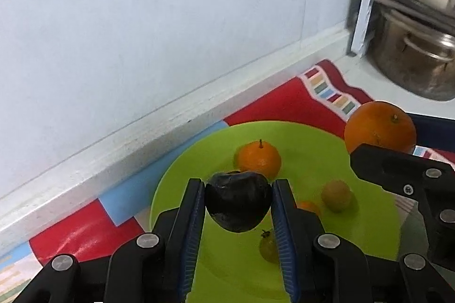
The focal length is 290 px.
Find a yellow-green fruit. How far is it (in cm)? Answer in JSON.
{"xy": [335, 194], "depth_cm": 23.8}
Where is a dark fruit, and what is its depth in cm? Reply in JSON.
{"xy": [236, 198], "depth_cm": 11.2}
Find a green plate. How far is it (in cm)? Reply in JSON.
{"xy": [239, 294], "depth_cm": 18.5}
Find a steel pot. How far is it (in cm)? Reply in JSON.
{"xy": [427, 61], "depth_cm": 34.7}
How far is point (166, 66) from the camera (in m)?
0.251
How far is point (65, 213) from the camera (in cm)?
21.9
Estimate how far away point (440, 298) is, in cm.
4.7
